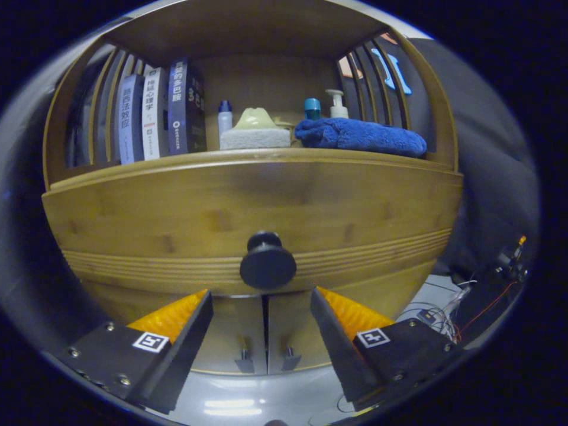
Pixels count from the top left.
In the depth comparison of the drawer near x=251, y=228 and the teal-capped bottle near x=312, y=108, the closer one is the drawer.
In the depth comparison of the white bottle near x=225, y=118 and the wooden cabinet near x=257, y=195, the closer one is the wooden cabinet.
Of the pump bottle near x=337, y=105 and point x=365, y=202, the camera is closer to point x=365, y=202.
